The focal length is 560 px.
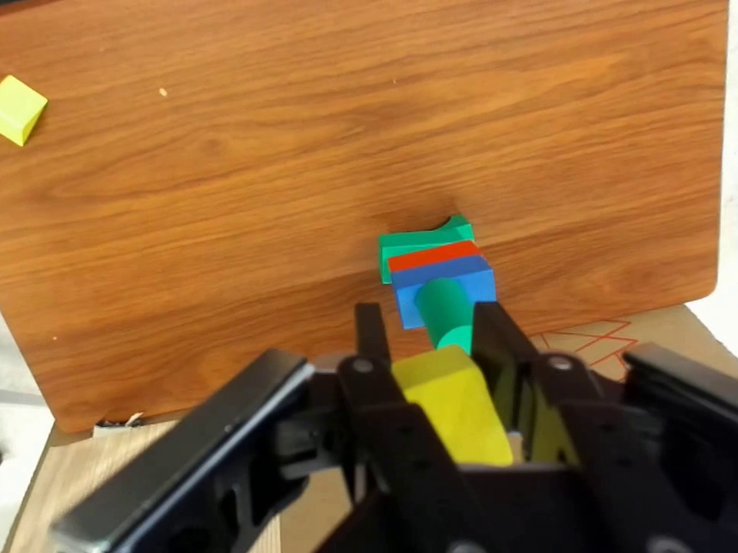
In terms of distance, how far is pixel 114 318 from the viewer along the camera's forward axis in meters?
0.460

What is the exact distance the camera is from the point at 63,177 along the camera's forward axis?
1.351 feet

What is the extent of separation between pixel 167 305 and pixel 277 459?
0.373m

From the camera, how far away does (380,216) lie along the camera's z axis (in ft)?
1.472

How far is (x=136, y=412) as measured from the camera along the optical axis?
1.628 feet

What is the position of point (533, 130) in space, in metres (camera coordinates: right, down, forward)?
(0.124, -0.111, 0.434)

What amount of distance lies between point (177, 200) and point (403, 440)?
0.376m

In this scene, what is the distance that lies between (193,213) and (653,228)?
371 millimetres

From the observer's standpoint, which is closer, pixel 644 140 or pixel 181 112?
pixel 181 112

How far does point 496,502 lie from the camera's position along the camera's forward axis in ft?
0.288

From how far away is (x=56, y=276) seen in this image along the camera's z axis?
1.446ft

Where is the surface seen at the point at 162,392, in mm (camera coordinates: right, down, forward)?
(-183, 103, 491)

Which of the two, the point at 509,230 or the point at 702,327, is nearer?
the point at 509,230

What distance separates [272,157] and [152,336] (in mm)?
186

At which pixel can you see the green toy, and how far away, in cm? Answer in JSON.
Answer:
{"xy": [442, 305], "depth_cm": 31.8}

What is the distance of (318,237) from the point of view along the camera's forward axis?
45.0 cm

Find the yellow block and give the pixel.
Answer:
(451, 402)

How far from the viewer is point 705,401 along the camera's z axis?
0.377 feet

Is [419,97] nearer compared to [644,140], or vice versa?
[419,97]
